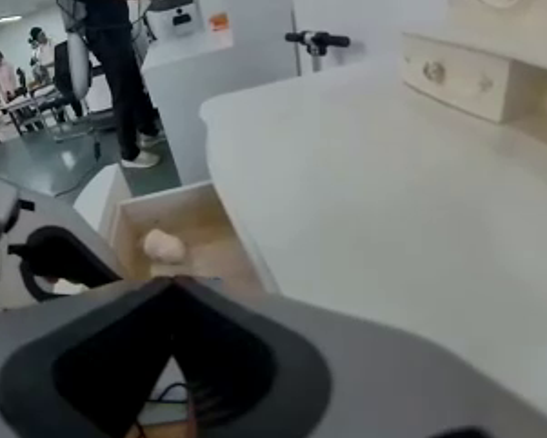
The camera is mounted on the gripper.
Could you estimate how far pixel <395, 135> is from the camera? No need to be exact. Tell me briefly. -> The photo places pixel <395, 135> at a depth of 30 cm.
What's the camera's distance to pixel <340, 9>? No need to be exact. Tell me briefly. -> The depth at pixel <340, 9> is 62 cm.
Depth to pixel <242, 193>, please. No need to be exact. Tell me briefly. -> Pixel <242, 193> is at a depth of 26 cm.
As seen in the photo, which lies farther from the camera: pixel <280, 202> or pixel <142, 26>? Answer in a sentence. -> Of pixel <280, 202> and pixel <142, 26>, the one farther from the camera is pixel <142, 26>.
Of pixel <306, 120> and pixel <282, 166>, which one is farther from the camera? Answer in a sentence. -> Checking pixel <282, 166> against pixel <306, 120>, the farther from the camera turns out to be pixel <306, 120>.
